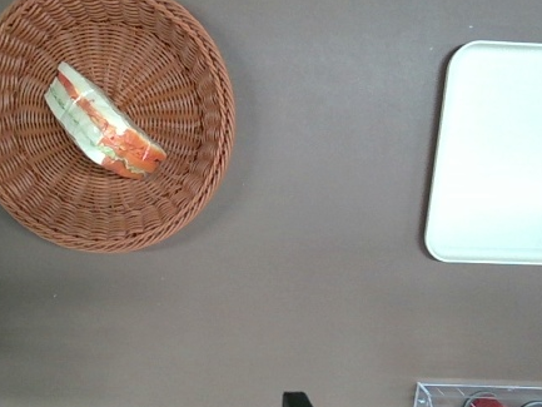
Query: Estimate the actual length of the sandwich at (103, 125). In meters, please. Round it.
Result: roughly 0.14 m
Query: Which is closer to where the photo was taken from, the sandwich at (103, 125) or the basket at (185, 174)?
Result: the sandwich
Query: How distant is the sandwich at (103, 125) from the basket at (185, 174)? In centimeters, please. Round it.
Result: roughly 12 cm
